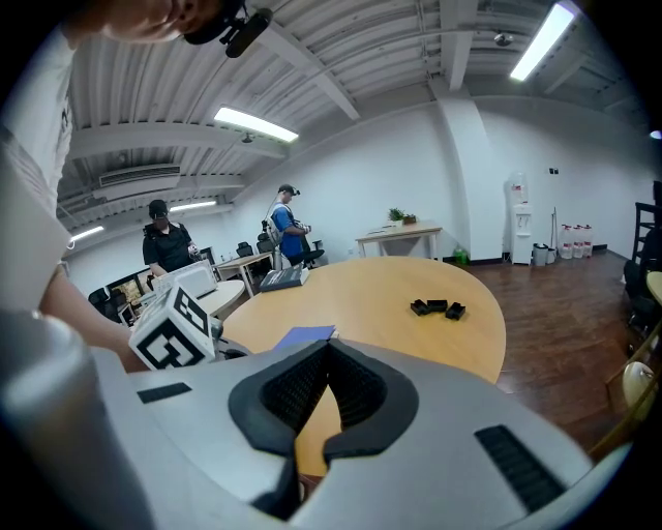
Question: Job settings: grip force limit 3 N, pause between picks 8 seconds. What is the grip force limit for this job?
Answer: The grip force limit is 3 N.

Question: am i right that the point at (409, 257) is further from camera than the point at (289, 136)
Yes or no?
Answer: no

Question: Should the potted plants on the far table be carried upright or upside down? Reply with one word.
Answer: Upright

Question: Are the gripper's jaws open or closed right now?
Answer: The gripper's jaws are open, with a gap between them.

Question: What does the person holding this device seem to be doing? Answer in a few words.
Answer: Tabletop manipulation with a hand-held gripper

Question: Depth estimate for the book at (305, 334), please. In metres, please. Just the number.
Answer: 0.40

